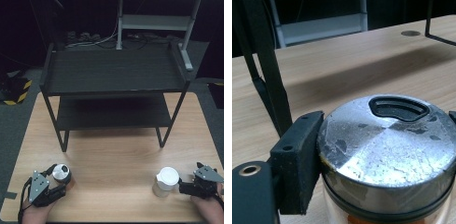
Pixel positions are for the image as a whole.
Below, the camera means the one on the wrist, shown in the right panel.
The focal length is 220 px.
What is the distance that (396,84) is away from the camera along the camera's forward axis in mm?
295

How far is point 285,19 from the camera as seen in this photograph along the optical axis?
5.223 ft

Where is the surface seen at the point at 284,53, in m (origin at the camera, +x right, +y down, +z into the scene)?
(-0.114, -0.113, 0.440)

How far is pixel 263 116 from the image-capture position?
257 millimetres

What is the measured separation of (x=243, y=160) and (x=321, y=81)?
0.522 feet

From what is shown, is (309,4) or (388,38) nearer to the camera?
(388,38)

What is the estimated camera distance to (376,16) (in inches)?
70.94

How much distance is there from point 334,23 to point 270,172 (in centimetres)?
171.4

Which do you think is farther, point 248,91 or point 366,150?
point 248,91

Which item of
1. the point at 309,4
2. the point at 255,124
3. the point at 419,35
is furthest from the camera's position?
the point at 309,4

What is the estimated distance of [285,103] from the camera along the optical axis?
0.221 m

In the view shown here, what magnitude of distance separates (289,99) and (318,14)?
1536 millimetres

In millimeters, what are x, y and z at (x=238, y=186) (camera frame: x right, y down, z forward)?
(-29, 21, 63)

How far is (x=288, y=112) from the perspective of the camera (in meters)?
0.224

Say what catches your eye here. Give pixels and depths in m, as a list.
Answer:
- upright spice jar (390, 146): 0.076 m

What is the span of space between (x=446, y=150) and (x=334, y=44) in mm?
423

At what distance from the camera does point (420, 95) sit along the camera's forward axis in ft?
0.876

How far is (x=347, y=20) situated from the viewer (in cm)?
165.6
